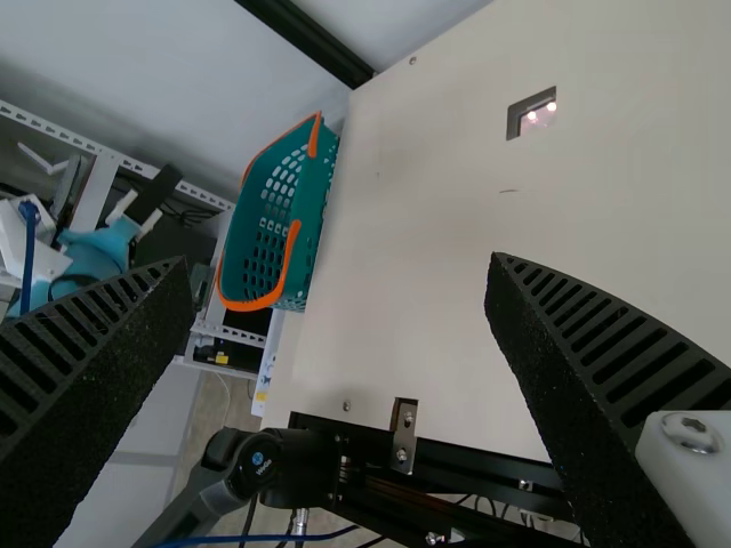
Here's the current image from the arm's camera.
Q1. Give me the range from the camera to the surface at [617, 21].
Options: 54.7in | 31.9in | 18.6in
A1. 18.6in

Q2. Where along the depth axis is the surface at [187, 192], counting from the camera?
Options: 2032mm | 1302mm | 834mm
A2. 1302mm

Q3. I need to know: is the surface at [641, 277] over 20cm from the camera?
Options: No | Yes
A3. Yes

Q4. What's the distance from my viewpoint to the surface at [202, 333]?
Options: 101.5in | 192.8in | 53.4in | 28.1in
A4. 53.4in

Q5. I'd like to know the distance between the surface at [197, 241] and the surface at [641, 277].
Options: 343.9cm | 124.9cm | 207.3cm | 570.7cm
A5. 124.9cm

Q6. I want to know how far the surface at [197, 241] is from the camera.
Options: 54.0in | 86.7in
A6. 54.0in

